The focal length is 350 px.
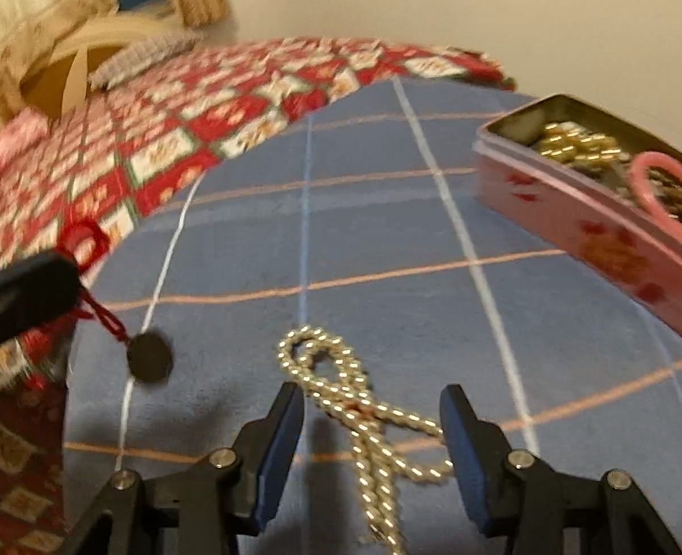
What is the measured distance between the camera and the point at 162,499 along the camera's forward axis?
62mm

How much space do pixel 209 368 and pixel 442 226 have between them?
0.479 feet

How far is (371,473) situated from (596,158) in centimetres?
21.9

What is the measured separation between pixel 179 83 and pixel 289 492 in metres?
0.914

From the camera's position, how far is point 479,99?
11.75 inches

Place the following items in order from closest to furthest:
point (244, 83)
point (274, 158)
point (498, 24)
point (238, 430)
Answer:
1. point (238, 430)
2. point (274, 158)
3. point (244, 83)
4. point (498, 24)

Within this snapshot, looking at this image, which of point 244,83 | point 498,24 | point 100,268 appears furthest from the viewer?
point 498,24

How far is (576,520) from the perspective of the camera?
0.175ft

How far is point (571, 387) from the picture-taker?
0.117 metres

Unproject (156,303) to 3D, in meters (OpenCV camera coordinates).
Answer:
(-0.106, 0.013, 0.178)

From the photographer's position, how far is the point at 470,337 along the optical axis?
144mm

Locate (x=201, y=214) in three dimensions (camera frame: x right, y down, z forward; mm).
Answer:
(-97, -45, 226)

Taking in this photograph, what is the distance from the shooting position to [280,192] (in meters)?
0.232

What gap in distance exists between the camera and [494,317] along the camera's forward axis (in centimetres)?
14.8

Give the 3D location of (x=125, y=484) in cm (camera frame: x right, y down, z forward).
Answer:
(-5.2, 4.7, 5.9)

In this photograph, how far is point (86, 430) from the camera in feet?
0.426

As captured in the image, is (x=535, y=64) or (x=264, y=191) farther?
(x=535, y=64)

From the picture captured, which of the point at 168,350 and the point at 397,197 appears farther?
the point at 397,197

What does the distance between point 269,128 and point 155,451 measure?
1.023 ft

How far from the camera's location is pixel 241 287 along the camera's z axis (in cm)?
18.2

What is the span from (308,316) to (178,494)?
108 mm

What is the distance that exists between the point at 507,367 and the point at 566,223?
0.297 feet

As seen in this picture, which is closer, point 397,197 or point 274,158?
point 397,197
